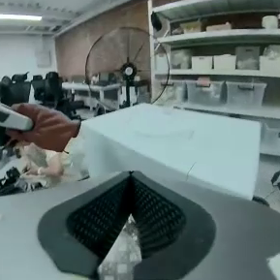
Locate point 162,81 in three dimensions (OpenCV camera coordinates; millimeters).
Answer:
(313, -778, 1861)

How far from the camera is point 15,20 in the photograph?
237.5 centimetres

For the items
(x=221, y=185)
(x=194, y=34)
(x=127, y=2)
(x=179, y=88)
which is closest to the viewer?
(x=221, y=185)

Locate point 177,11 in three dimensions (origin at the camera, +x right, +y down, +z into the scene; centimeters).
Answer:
(54.5, -167.3, 142.5)

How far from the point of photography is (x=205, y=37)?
1.312 m

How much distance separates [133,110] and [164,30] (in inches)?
87.79

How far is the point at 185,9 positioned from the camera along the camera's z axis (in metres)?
1.364

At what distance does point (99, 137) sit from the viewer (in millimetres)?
370

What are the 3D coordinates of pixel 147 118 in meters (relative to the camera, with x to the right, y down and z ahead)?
(0.024, -0.064, 0.441)

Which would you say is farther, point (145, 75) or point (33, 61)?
point (33, 61)

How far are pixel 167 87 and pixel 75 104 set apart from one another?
2.012 meters

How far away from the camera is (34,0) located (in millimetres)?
1808

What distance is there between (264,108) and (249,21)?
1.201 metres

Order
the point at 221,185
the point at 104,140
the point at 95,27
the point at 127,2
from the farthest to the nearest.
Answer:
the point at 95,27 → the point at 127,2 → the point at 104,140 → the point at 221,185

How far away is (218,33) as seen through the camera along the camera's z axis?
1197 millimetres

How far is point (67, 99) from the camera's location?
2.671m

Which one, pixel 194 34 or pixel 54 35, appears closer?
pixel 194 34

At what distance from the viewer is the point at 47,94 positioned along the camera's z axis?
2868 millimetres

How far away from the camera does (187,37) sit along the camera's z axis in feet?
4.581

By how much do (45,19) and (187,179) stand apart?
545.1 centimetres

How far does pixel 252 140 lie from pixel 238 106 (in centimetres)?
153.5

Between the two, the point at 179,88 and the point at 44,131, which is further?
the point at 179,88

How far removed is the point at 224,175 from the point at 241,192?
0.037 meters
